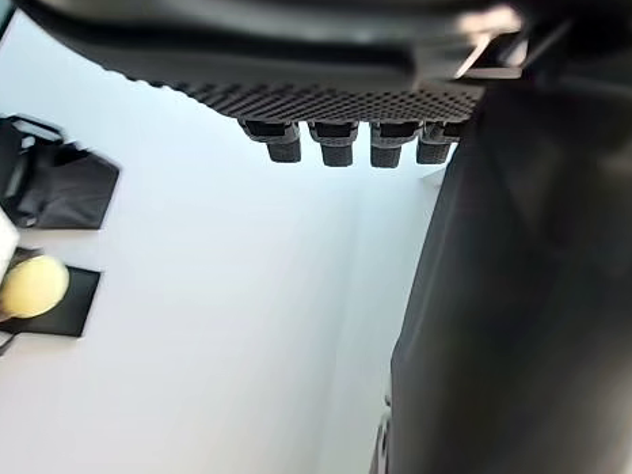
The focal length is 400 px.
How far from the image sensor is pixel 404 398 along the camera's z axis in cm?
6.7

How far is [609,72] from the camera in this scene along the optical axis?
0.044 metres

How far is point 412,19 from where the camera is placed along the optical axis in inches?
1.77

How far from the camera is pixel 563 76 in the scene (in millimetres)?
46

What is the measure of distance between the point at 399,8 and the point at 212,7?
21mm

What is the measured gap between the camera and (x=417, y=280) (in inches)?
2.89

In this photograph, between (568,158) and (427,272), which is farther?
(427,272)

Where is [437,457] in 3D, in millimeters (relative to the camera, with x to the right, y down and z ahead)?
(19, 34, 61)

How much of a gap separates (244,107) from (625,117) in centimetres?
6.1

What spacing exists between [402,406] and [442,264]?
0.026 m

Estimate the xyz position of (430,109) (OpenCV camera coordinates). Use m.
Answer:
(0.020, -0.023, 0.070)

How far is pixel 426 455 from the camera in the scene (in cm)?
6.2

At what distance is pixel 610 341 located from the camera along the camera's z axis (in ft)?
0.151

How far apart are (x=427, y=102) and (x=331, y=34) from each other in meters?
0.024

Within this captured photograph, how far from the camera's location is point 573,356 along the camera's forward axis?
0.156ft

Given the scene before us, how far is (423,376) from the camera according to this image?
62 mm

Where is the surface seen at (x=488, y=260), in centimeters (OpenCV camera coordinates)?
(2.3, 0.3, 5.2)

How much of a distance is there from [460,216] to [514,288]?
1.3cm

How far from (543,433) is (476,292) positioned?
2.0cm
